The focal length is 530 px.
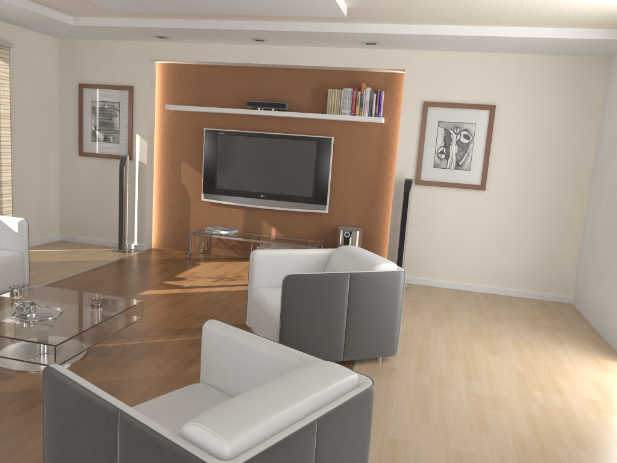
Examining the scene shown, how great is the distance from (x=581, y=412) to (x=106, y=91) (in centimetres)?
594

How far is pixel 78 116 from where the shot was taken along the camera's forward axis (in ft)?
21.7

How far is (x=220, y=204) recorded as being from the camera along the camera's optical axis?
6649 mm

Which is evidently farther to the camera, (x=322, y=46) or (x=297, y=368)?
(x=322, y=46)

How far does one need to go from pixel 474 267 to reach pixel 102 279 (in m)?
3.88

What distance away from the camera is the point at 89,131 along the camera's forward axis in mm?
6629

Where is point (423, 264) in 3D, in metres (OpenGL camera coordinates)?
(1.28, -0.37, -5.94)

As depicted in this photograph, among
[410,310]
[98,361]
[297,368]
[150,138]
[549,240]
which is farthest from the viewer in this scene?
[150,138]

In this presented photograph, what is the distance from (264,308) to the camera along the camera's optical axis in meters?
3.64

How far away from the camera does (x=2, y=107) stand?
5794 millimetres

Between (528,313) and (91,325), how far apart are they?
395 cm

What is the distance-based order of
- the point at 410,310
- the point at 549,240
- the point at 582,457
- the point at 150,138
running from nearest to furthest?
the point at 582,457 < the point at 410,310 < the point at 549,240 < the point at 150,138

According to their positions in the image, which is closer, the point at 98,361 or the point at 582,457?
the point at 582,457

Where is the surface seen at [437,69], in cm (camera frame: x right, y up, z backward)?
(136, 171, -561)

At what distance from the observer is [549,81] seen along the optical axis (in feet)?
17.7

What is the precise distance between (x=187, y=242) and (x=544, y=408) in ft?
15.7

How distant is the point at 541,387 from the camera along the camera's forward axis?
350 centimetres

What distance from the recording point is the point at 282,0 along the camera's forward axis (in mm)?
4019

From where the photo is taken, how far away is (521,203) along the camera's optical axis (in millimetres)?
5618

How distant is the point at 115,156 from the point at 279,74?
2.25 meters

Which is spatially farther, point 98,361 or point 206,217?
point 206,217

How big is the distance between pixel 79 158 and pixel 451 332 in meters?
4.99

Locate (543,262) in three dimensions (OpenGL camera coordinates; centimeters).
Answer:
(249, -33, -565)
